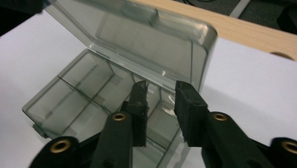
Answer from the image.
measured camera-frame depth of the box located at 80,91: 21.8 centimetres
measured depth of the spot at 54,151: 5.5 centimetres
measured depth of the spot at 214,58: 26.6 centimetres
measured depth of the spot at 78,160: 6.1 centimetres
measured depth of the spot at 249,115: 21.0 centimetres
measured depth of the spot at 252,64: 25.1 centimetres
